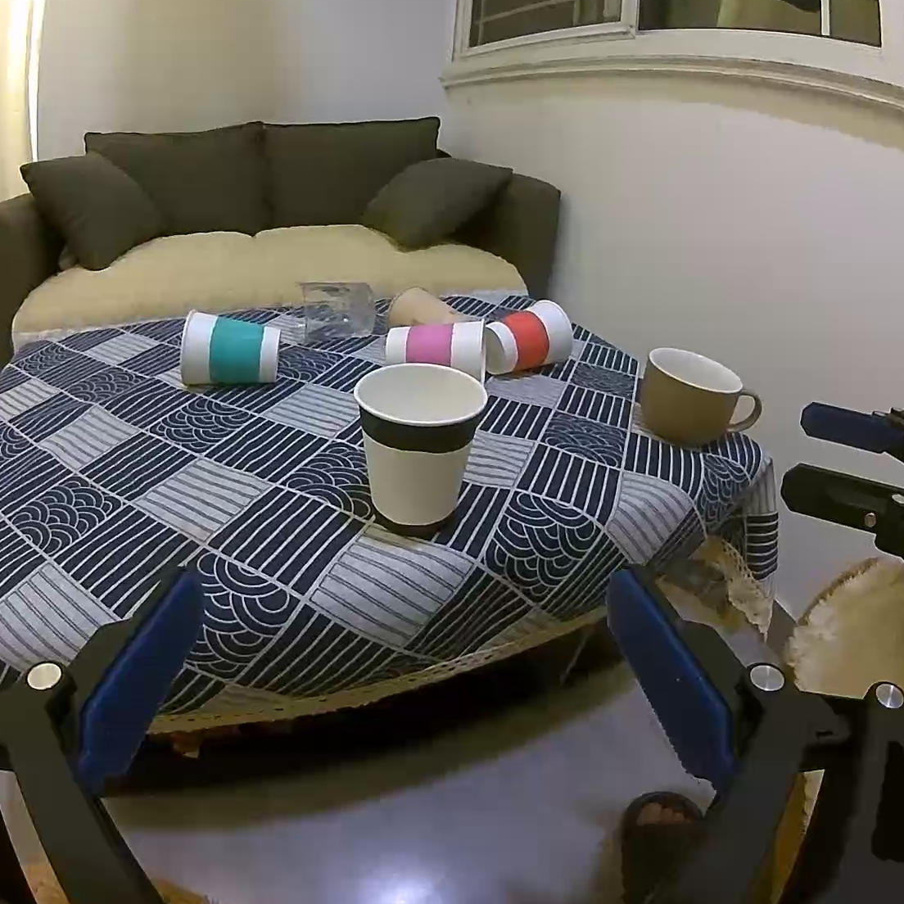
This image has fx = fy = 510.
**Question:** Sweeping a vertical line from the image's left edge toward its right, would it reach the teal-banded cup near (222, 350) before the tan mug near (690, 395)?
(A) yes
(B) no
**Answer:** A

**Question:** Picture this frame reflected across its vertical center line. On which side of the teal-banded cup, right or left, does the tan mug land?
(A) left
(B) right
**Answer:** A

**Question:** Pulling the blue patterned cloth near (89, 472) to centre it in the picture: is the leading edge its right or left side?
(A) left
(B) right
**Answer:** B

